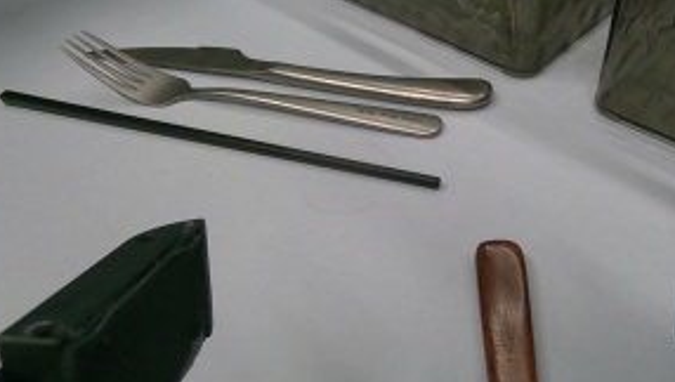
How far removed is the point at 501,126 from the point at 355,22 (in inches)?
4.61

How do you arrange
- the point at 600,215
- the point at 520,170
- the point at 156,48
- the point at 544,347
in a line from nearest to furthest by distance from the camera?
the point at 544,347
the point at 600,215
the point at 520,170
the point at 156,48

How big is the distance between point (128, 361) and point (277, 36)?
0.247 m

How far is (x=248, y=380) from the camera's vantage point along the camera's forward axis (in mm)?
158

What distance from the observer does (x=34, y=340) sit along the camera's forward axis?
0.190 ft

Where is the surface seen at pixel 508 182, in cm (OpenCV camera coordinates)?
(6.5, -0.3, 18.9)

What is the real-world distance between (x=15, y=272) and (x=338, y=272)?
0.414 ft

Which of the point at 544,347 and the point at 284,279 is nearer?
the point at 544,347

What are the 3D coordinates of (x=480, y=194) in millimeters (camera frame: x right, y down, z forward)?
(54, 1, 188)

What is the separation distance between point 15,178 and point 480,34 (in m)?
0.221

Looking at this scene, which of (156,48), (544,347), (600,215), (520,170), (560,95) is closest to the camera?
(544,347)

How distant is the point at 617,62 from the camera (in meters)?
0.186

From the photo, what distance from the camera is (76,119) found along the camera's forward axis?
27.1 centimetres

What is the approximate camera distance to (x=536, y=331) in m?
0.148

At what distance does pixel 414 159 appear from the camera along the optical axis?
0.681 ft

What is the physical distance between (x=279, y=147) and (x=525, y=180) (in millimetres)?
102

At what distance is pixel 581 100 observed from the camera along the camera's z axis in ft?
0.695

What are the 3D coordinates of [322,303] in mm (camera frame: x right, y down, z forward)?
(-5, 37, 170)

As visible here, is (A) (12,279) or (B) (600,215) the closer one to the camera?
(B) (600,215)

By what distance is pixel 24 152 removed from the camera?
260 millimetres

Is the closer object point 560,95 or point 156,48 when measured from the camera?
point 560,95

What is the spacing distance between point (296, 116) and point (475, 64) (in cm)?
8.9

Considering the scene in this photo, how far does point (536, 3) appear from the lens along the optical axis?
0.666 ft
